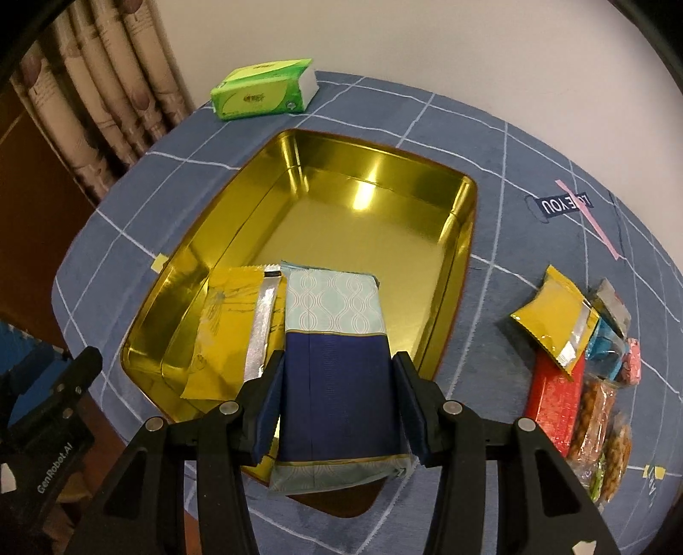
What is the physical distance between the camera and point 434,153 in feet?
0.821

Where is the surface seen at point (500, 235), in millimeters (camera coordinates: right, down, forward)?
(146, -50, 205)

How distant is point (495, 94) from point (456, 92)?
6.5 centimetres

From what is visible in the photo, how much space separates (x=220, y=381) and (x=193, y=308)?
70 millimetres

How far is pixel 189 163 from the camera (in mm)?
268

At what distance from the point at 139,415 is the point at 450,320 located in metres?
0.237

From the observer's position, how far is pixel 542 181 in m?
0.237

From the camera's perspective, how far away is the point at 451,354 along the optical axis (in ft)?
0.549

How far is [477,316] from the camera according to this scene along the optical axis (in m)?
0.177

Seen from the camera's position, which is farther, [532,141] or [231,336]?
[532,141]

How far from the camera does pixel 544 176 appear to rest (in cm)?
24.1

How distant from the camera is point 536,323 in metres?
0.148

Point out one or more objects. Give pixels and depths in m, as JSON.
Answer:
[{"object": "yellow snack packet", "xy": [226, 329], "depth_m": 0.158}, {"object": "green tissue pack", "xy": [265, 92], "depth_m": 0.261}, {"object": "gold tin tray", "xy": [376, 158], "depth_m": 0.199}]

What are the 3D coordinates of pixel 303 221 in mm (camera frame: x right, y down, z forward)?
(-31, -58, 214)

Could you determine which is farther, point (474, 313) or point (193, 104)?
point (193, 104)

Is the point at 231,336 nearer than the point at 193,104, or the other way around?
the point at 231,336

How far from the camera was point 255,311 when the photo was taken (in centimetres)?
16.3

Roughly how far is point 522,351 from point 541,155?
0.993 feet
